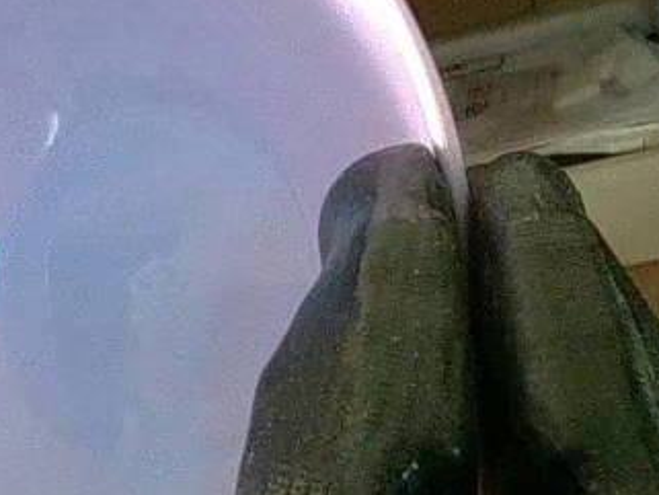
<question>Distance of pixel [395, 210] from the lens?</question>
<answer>77 millimeters</answer>
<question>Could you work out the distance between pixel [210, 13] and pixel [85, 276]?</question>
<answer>55 millimeters</answer>
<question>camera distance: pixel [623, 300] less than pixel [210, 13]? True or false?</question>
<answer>True</answer>
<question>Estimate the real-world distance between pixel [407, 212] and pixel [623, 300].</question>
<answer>20 millimeters</answer>
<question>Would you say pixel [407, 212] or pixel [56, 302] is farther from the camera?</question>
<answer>Pixel [56, 302]</answer>
